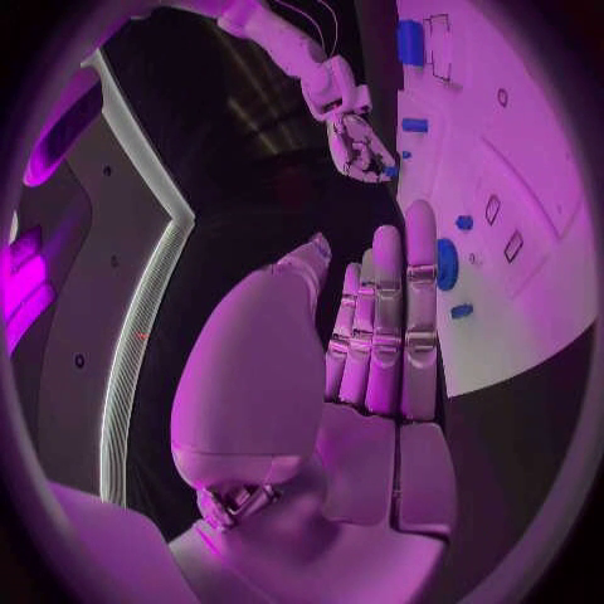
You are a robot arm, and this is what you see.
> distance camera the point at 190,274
The camera is separated from the point at 190,274 by 1139 mm.
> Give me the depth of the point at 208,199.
Relative to the camera, the point at 208,199 sits at a depth of 1536 mm.
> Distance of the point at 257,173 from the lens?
In camera coordinates, the point at 257,173 has a depth of 1365 mm.
